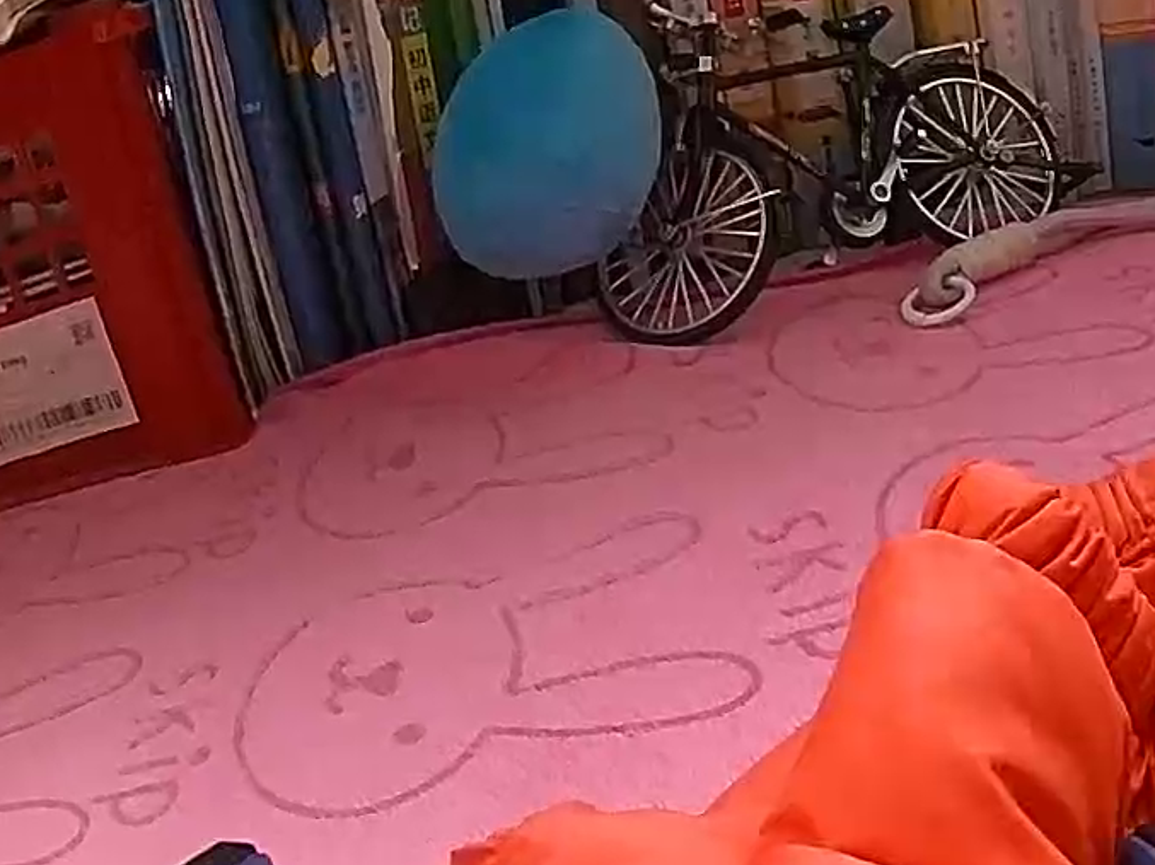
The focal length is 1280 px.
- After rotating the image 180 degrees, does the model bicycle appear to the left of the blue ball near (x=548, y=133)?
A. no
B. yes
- B.
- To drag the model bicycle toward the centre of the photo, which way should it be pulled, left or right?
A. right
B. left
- B.
